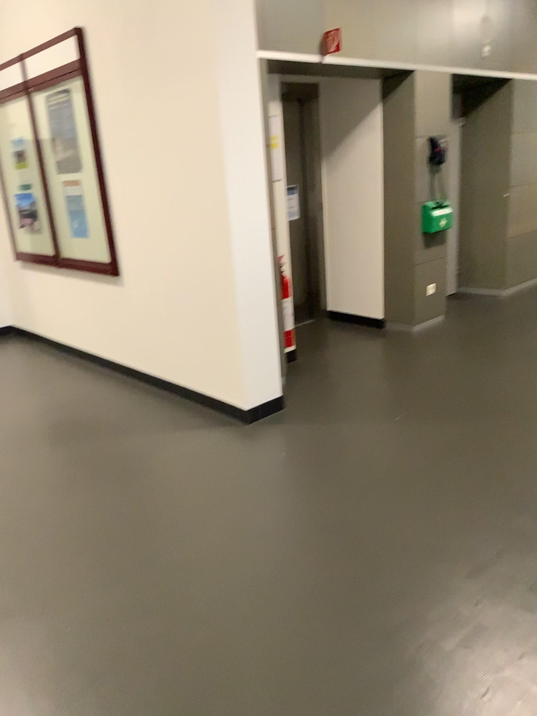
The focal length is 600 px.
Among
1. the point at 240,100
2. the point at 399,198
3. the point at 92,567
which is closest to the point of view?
the point at 92,567

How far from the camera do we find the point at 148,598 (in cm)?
218

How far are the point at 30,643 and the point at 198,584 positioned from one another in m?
0.59

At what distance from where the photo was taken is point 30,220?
4938 millimetres

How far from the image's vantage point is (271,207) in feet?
14.2

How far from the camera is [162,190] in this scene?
355 cm

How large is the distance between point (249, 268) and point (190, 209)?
0.47 metres

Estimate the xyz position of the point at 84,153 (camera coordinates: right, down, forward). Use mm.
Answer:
(-1260, -1349, 4094)

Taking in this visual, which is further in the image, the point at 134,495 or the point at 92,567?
the point at 134,495

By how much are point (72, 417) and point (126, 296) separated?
90 centimetres

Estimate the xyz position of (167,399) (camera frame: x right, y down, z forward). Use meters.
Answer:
(-0.68, 0.34, 4.09)

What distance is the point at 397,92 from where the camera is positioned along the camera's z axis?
4.69 meters

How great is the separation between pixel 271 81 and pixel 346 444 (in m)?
2.76

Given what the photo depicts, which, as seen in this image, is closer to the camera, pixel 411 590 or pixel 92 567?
pixel 411 590

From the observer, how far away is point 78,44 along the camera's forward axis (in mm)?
3844

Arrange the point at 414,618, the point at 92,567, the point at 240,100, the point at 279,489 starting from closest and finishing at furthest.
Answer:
the point at 414,618
the point at 92,567
the point at 279,489
the point at 240,100

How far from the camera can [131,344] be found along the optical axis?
4.31 meters

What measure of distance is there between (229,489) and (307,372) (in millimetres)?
1726

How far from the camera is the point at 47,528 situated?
2.69m

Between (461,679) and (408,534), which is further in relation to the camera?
(408,534)

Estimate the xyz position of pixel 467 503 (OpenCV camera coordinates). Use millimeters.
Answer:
(883, 677, 2633)

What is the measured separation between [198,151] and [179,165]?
0.61 feet

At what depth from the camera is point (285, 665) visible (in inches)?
72.1
